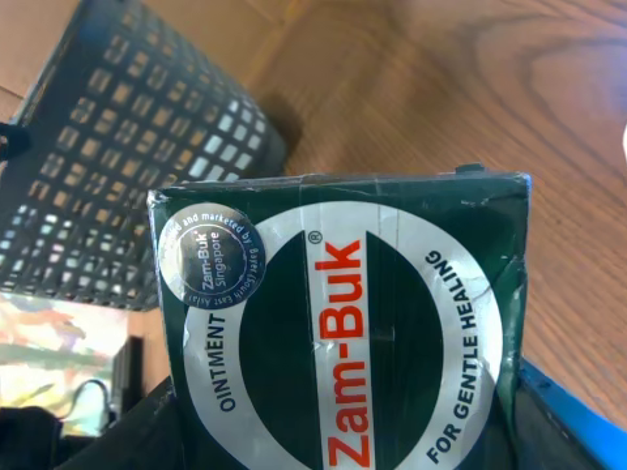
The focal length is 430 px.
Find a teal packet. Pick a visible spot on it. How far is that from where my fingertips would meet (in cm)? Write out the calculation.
Where the fingertips would meet: pixel (330, 388), depth ≈ 9.5 cm
Teal packet: pixel (342, 281), depth ≈ 6.8 cm
Ahead = object depth - fingertip depth = 6.8 - 9.5 = -2.7 cm
Right of the fingertips ≈ 0.2 cm
Down from the fingertips ≈ -2.7 cm
Distance = sqrt(ahead^2 + right^2 + down^2) = sqrt((-2.7)^2 + 0.2^2 + (-2.7)^2) = 3.8 cm
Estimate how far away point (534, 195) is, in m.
0.29
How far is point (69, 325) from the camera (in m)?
1.13
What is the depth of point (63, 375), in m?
1.17
